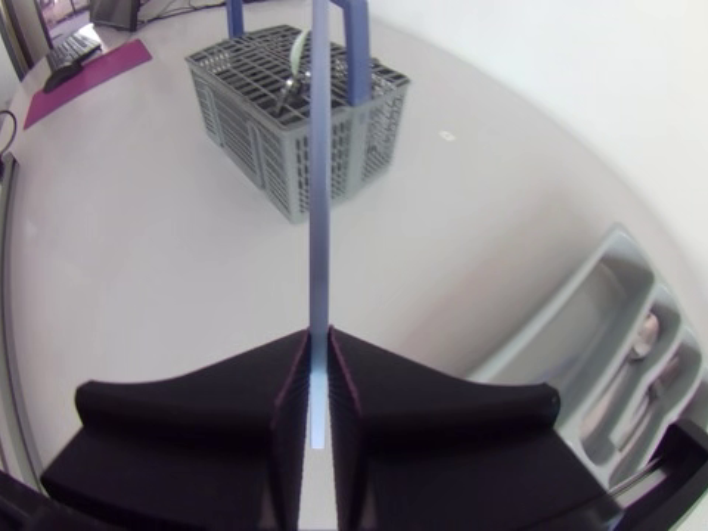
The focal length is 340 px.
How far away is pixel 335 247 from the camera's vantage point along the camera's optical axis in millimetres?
321

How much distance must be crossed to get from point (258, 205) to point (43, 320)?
28.2 cm

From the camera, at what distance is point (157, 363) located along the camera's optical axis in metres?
0.245

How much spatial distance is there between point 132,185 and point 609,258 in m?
0.595

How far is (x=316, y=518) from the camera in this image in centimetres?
19.7

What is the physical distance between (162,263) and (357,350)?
28.9cm

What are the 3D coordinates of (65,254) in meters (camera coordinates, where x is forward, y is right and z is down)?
(0.285, -0.334, -0.008)

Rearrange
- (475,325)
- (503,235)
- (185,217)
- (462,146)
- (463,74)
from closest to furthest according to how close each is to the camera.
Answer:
(475,325) < (185,217) < (503,235) < (462,146) < (463,74)

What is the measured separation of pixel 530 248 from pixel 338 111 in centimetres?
25.4

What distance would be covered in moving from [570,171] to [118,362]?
62.6 cm

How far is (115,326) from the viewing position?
0.837 feet

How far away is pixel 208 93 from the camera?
304 mm

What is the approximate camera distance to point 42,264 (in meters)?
0.273

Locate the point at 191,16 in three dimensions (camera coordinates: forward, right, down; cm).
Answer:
(70.6, -46.8, -74.0)

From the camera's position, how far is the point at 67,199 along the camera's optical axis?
325mm

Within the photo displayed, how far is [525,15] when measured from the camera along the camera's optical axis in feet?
1.406

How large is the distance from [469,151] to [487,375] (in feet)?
1.026

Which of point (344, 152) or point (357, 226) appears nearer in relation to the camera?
point (344, 152)

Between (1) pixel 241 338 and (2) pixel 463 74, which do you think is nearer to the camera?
(1) pixel 241 338

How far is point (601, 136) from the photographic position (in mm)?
455

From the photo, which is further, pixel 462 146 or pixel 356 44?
pixel 462 146

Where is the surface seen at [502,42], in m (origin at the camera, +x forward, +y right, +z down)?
(0.506, 0.305, -0.430)

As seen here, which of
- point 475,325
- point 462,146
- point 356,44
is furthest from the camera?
point 462,146
